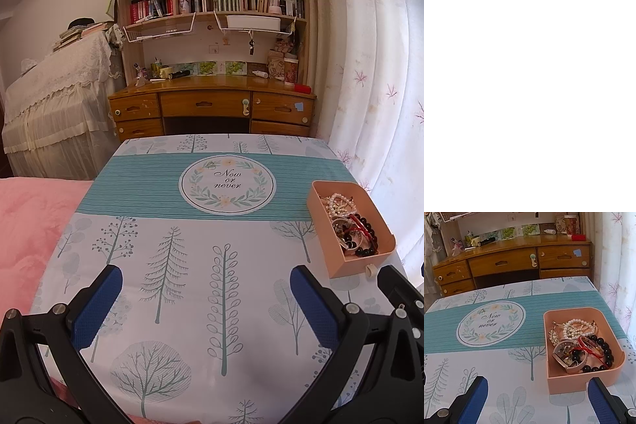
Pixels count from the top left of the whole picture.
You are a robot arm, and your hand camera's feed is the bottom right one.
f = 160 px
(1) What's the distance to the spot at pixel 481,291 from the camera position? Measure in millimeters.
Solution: Around 646 mm.
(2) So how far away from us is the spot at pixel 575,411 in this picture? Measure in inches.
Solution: Roughly 8.5 in from the viewpoint.
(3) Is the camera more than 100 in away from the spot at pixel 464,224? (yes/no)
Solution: no
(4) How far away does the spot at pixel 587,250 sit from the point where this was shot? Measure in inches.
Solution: It's about 37.1 in away.
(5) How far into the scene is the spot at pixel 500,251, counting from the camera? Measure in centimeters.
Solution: I'd say 103.4 cm.
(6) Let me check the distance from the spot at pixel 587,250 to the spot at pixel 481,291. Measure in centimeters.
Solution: Close to 71.2 cm.
